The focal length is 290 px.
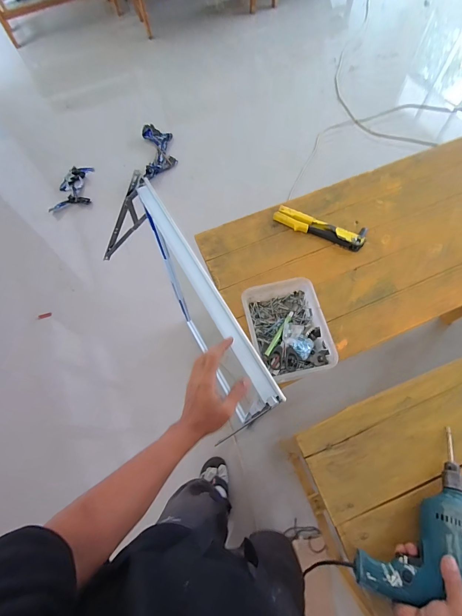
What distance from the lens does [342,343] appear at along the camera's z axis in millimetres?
685

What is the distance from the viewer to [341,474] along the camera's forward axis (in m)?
0.570

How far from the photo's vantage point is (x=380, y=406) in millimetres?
616

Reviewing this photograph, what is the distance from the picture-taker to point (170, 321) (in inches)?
96.46

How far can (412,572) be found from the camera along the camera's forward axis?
45.9 centimetres

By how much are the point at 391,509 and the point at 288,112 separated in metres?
2.416

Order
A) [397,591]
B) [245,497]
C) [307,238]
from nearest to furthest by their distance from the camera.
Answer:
[397,591] < [307,238] < [245,497]

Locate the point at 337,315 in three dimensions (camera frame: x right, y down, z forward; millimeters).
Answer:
(260, 18, 716)

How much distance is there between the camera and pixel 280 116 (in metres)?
2.120

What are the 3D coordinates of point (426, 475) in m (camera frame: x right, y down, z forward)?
(0.377, 0.323, 0.565)

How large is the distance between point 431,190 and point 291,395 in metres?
0.984

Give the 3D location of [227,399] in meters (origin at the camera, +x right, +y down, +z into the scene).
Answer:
(-0.005, 0.147, 0.468)

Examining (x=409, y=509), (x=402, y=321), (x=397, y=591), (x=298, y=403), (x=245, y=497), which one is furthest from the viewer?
(x=298, y=403)

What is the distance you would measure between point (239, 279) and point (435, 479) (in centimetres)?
58.8

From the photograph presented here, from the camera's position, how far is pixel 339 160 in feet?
6.348

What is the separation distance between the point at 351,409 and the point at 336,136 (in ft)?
6.612

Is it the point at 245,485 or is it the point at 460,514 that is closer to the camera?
the point at 460,514

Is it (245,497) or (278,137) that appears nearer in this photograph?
(245,497)

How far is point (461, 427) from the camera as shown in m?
0.593

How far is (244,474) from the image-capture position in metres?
1.187

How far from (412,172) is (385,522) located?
919 millimetres

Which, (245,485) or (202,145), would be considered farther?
(202,145)

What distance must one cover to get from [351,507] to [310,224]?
2.157 feet
